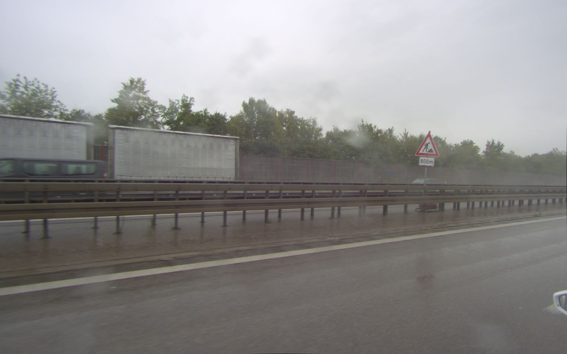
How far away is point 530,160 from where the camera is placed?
72.6 metres

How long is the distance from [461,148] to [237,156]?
13498mm

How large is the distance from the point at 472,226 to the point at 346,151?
102 ft

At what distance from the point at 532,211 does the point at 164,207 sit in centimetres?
1652

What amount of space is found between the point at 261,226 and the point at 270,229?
0.51 metres

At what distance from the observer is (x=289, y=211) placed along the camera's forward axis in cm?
1069

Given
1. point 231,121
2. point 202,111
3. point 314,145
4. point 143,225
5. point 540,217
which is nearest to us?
point 143,225

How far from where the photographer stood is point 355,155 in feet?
127

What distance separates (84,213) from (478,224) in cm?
1136

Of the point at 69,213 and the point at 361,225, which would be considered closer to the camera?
the point at 69,213

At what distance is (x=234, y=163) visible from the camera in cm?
2027

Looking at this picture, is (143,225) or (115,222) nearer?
(115,222)

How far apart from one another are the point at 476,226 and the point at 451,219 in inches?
132

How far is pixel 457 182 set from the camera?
12484 millimetres

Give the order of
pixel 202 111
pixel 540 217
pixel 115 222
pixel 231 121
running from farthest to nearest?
pixel 231 121 > pixel 202 111 > pixel 540 217 > pixel 115 222

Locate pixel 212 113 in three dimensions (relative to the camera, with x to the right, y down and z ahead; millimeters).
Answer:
(-8621, -7524, 34398)

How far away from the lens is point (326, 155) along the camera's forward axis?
36.9 meters

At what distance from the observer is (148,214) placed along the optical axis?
789 centimetres

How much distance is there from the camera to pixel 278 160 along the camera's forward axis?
31.5 m

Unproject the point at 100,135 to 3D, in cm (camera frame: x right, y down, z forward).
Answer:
(-1026, -232, 1611)

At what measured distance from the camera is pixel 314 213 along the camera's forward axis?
35.2 ft

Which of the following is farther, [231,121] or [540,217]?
[231,121]

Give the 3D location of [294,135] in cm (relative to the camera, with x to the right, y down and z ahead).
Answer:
(109, -499, 3428)
